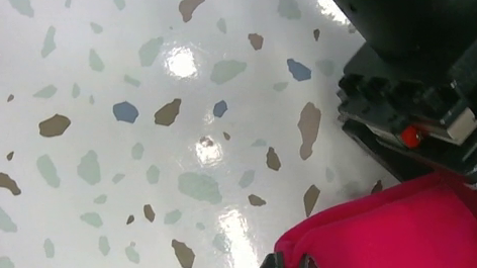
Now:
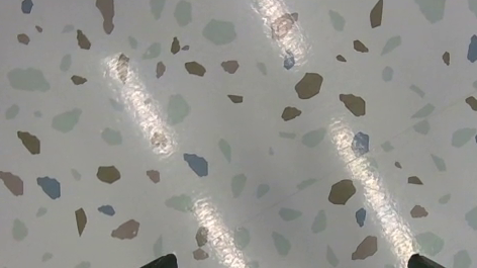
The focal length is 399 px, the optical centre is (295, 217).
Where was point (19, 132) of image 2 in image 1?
[174, 241]
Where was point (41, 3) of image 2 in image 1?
[237, 109]
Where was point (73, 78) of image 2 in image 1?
[250, 197]
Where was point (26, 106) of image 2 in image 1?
[190, 215]
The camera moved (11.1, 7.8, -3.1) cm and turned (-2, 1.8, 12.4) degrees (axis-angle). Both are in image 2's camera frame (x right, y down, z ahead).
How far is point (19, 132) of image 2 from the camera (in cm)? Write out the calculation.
Match in image 1: (174, 241)
Lens distortion: small
Corrected for the turn = (174, 241) rotated by (2, -1.8, -12.4) degrees = (167, 254)
Parallax in x = 167 − 19 = 148 px
Pixels from centre = 167 − 295 = -128 px
Depth = (focal length × move right − pixels from centre × move ahead) ÷ parallax = (399 × 11.1 − (-128) × (-3.1)) ÷ 148 = (4428.9 − 396.8) ÷ 148 = 4032.1 ÷ 148 = 27.2 cm
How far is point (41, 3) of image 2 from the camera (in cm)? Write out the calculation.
Match in image 1: (237, 109)
Lens distortion: small
Corrected for the turn = (237, 109) rotated by (2, -1.8, -12.4) degrees = (200, 110)
Parallax in x = 200 − 41 = 159 px
Pixels from centre = 200 − 295 = -95 px
Depth = (focal length × move right − pixels from centre × move ahead) ÷ parallax = (399 × 11.1 − (-95) × (-3.1)) ÷ 159 = (4428.9 − 294.5) ÷ 159 = 4134.4 ÷ 159 = 26.0 cm
